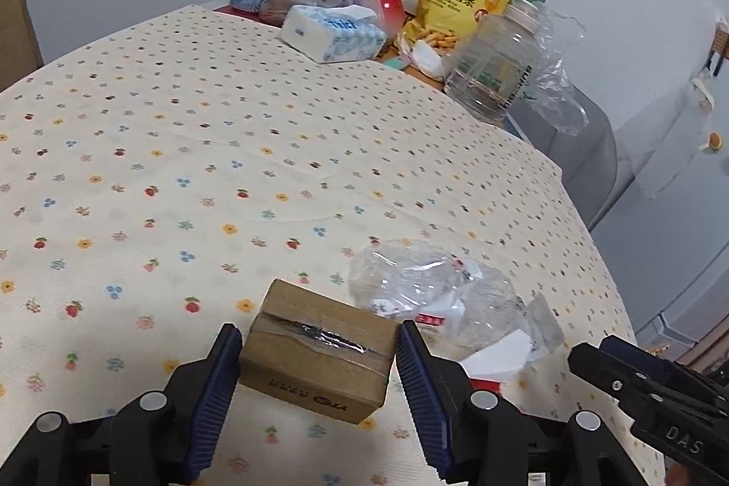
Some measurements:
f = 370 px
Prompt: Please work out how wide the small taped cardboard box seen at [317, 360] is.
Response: Roughly 4.5 cm

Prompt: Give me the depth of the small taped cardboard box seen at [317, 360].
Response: Roughly 10.6 cm

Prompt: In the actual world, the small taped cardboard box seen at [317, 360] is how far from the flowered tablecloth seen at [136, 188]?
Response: Roughly 15.5 cm

